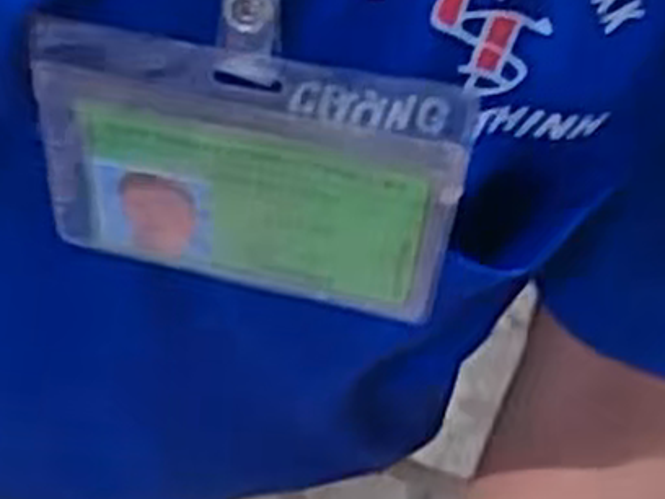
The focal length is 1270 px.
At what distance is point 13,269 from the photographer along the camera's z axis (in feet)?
1.206

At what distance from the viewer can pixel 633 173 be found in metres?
0.317

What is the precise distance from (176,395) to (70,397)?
1.68 inches

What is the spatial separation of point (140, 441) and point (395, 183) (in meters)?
0.207

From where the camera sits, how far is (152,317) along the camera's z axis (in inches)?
14.68

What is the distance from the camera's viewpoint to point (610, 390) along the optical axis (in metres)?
0.415

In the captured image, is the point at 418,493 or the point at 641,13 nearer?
the point at 641,13

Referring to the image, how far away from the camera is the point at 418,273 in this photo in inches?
12.41

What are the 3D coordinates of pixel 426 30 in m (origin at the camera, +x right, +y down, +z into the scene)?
(0.020, -0.047, 0.276)

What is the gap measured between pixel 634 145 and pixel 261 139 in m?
0.090

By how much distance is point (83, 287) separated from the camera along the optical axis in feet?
1.194

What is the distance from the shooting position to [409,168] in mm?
287

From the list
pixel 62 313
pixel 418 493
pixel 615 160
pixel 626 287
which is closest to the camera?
pixel 615 160

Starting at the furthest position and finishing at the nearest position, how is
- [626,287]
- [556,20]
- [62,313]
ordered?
1. [62,313]
2. [626,287]
3. [556,20]

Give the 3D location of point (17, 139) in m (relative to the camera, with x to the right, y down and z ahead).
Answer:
(-0.077, -0.027, 0.307)

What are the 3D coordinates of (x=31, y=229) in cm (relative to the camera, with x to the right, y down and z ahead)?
(-8.2, -0.6, 34.1)

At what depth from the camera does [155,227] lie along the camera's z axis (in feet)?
1.072

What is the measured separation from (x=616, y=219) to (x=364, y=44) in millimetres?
93

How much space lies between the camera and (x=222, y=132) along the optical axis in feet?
0.961

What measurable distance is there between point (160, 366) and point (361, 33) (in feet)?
0.542

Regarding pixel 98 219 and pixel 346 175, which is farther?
pixel 98 219

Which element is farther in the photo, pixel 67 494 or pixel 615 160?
pixel 67 494
